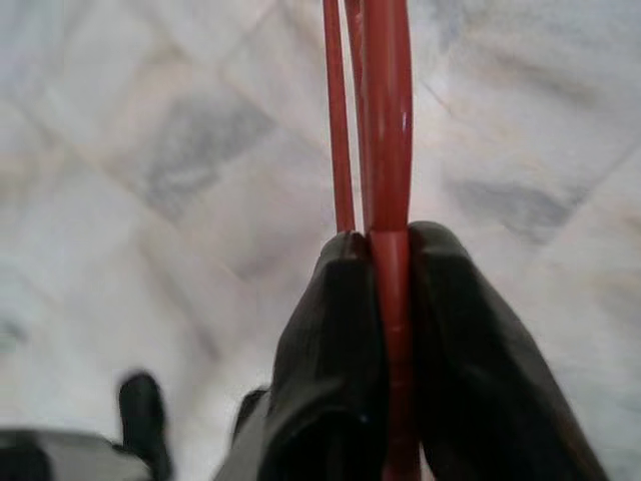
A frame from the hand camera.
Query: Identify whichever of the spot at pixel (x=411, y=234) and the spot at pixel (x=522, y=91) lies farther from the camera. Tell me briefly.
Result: It would be the spot at pixel (x=522, y=91).
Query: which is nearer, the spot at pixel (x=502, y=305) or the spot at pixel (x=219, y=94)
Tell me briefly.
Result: The spot at pixel (x=502, y=305), by the look of it.
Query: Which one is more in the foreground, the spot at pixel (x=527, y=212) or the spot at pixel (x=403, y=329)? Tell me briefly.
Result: Closer: the spot at pixel (x=403, y=329)
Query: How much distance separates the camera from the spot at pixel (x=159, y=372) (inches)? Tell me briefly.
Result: The spot at pixel (x=159, y=372) sits about 25.9 in away.
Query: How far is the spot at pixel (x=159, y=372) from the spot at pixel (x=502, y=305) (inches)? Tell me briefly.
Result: Around 27.3 in, point to point.
